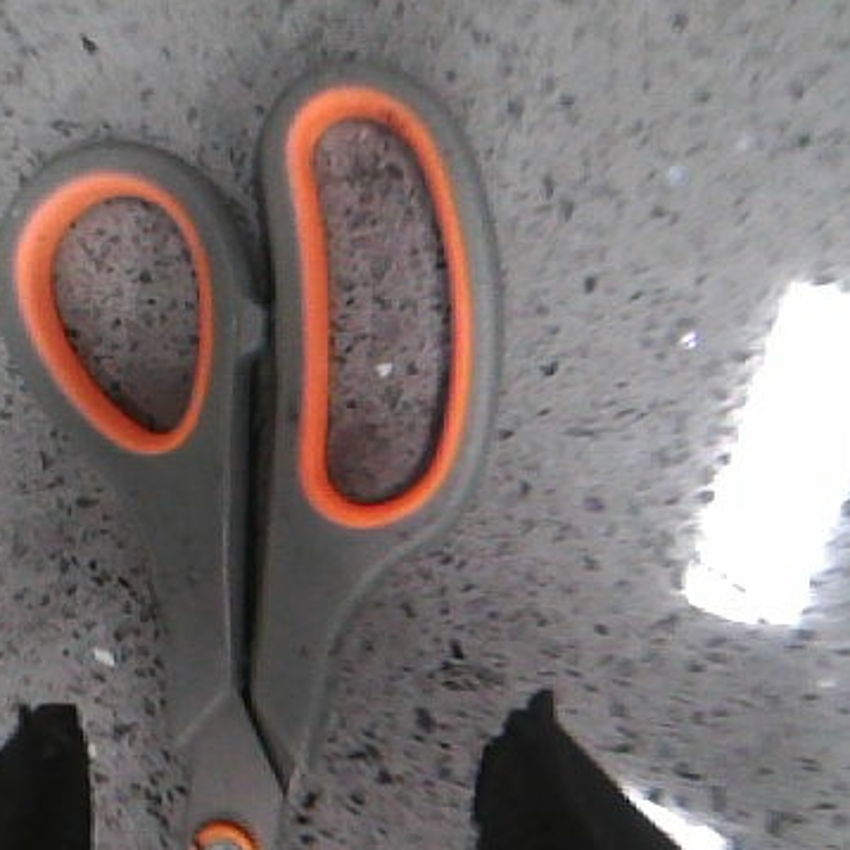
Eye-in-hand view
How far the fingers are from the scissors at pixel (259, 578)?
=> 0.062 meters.
